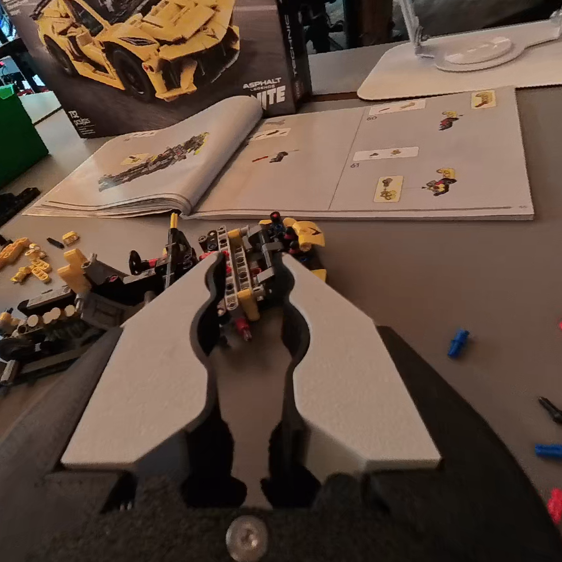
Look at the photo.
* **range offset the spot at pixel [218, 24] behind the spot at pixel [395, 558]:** 0.35 meters
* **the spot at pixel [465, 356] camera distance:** 0.18 meters
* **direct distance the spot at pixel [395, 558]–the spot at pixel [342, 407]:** 0.03 meters
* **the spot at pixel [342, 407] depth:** 0.07 meters
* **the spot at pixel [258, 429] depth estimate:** 0.18 meters
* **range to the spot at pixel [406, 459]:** 0.06 meters
